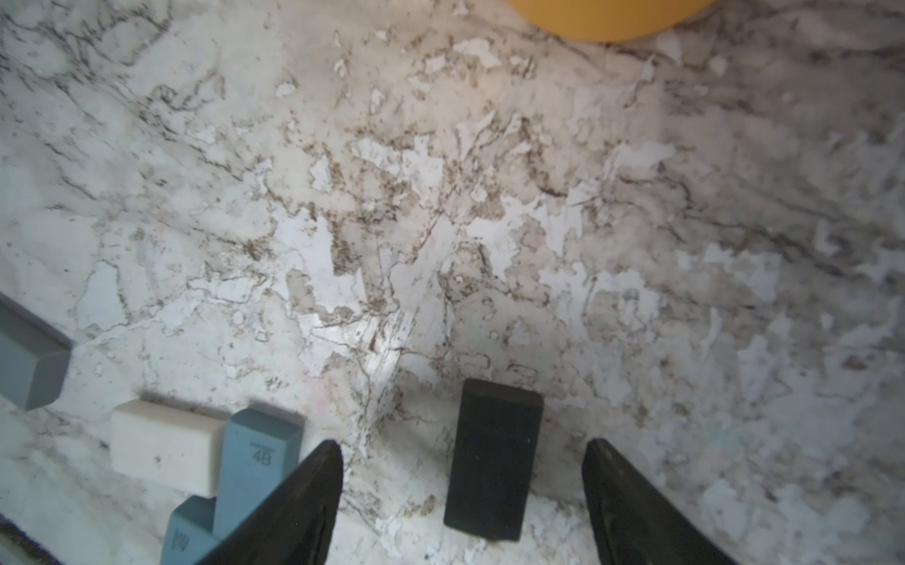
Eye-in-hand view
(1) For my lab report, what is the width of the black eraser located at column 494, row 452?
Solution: 0.024 m
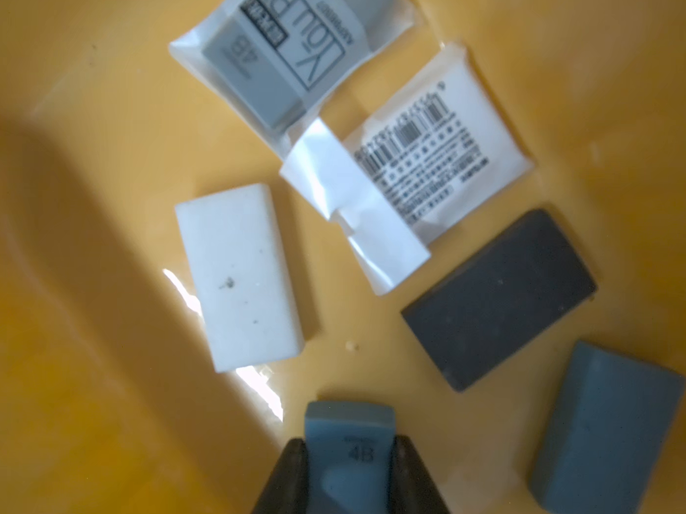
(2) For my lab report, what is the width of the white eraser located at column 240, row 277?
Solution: 0.025 m
